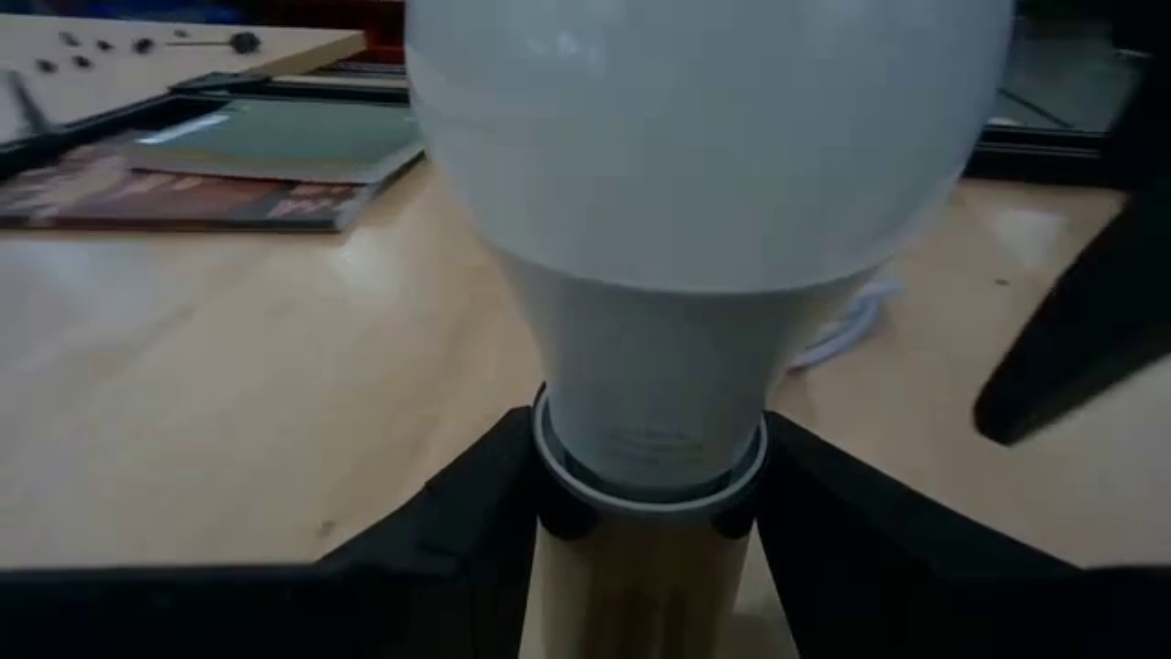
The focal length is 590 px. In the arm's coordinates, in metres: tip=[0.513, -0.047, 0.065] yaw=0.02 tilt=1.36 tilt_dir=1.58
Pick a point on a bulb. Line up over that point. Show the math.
Bulb: pixel (698, 152)
Going straight down, the gripper lands at: (616, 645)
Gap right in the picture ~ -0.005 m (as if seen from straight overhead; perspective puts the point's pixel right of the landing spot)
Gap up in the picture ~ -0.030 m (as if seen from straight overhead; perspective puts the point's pixel above the landing spot)
Picture right, in the arm's axes = (cos(yaw), sin(yaw)) = (cos(0.02), sin(0.02)) = (1.000, 0.020)
Picture up, in the arm's axes = (-sin(yaw), cos(yaw)) = (-0.020, 1.000)
Move = gap right * picture right + gap up * picture up = -0.005 * (1.000, 0.020) + (-0.030) * (-0.020, 1.000) = (-0.004, -0.030) m
Target = tip + move = (0.513, -0.047) + (-0.004, -0.030) = (0.509, -0.077) m
Length of the move = sqrt((-0.004)**2 + (-0.030)**2) = 0.030 m
Lined up already (within 0.02 m)? 0.030 >= 0.02, so no
